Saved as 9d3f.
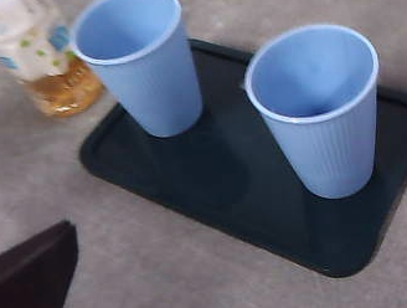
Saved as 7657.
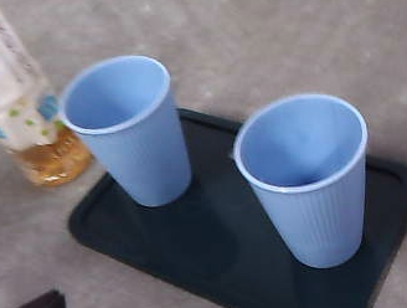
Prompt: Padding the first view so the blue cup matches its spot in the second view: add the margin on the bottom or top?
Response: Top.

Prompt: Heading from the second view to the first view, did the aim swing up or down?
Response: Down.

